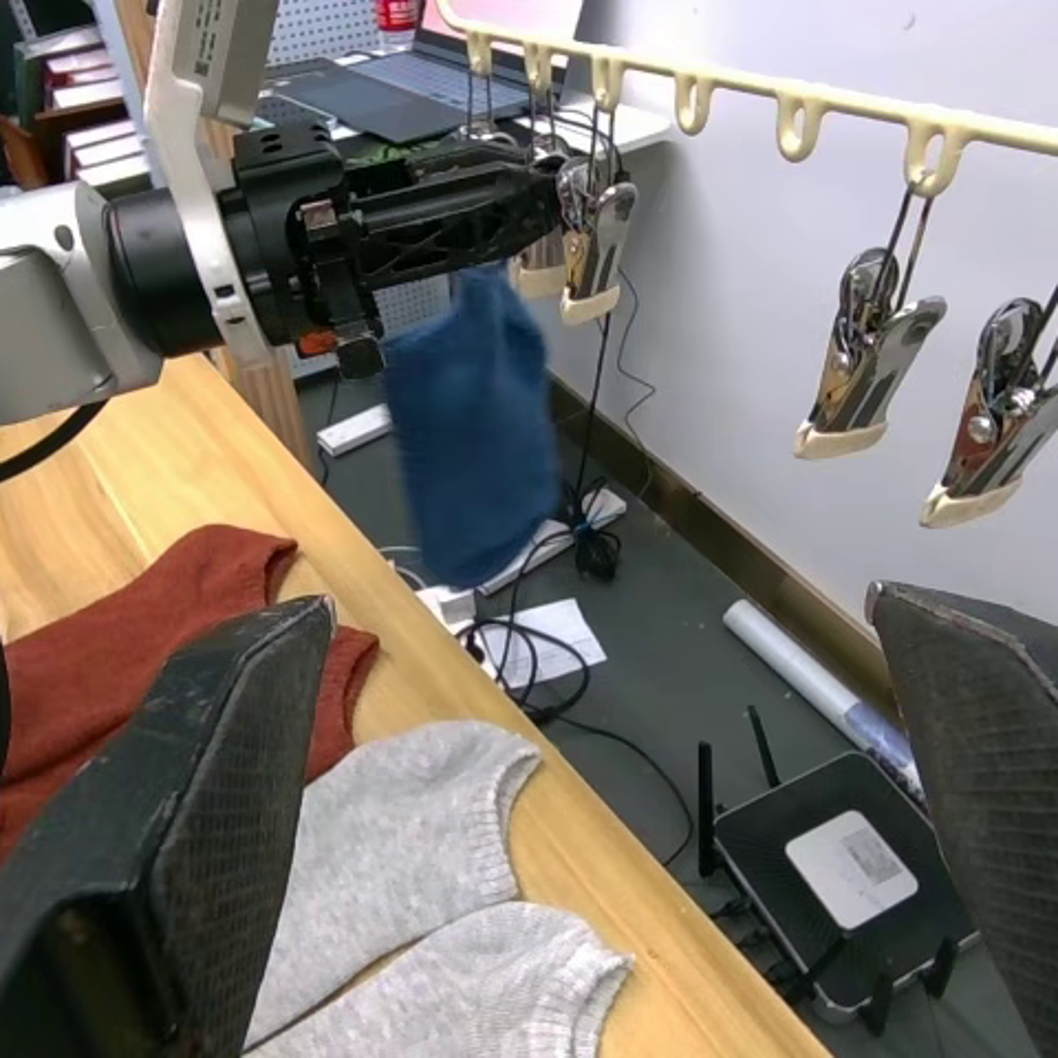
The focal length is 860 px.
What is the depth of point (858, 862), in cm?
95.1
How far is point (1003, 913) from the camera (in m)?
0.078
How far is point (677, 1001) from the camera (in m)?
0.290
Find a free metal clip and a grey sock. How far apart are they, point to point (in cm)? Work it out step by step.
Free metal clip: pixel (1021, 430), depth ≈ 21.1 cm
Grey sock: pixel (400, 849), depth ≈ 32.4 cm
Gap across the image ≈ 22.5 cm
Depth gap = 32.4 - 21.1 = 11.3 cm
Distance = √(gap across the image² + depth gap²) = √(22.5² + 11.3²) = 25.2 cm
